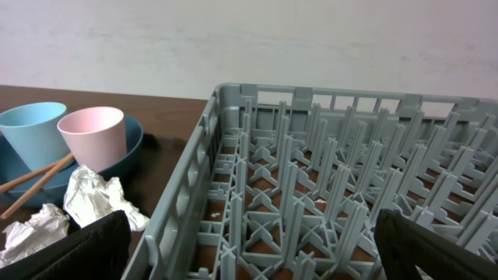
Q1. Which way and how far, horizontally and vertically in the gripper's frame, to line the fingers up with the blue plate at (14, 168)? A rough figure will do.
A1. left 33 cm / down 11 cm

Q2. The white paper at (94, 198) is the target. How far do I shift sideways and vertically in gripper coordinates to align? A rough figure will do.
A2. left 17 cm / down 10 cm

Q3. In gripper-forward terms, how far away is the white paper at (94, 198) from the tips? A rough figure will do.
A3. 15 cm

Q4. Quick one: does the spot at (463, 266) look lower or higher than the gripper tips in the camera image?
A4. lower

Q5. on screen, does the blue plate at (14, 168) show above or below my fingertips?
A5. above

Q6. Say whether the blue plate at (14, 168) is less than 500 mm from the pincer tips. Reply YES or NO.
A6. YES

